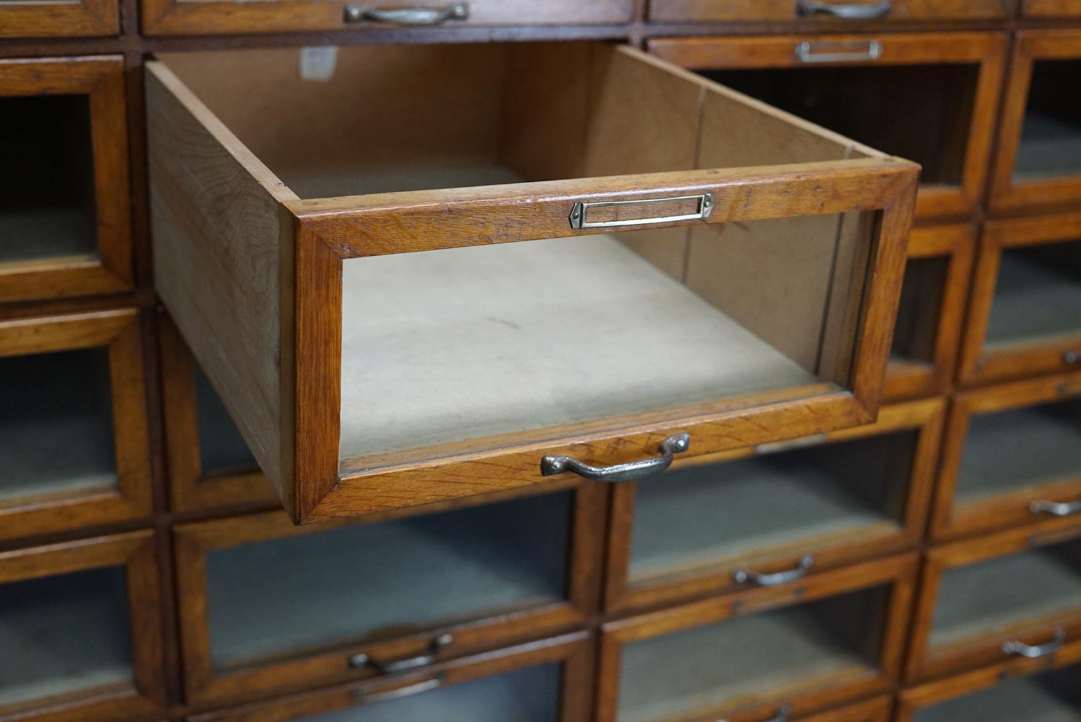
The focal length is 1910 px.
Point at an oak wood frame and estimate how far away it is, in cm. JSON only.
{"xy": [377, 648], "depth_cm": 176.1}
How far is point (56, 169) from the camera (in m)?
1.652
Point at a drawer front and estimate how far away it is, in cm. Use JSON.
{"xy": [412, 601], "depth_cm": 180.1}
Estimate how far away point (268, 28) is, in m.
1.518
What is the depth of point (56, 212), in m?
1.619
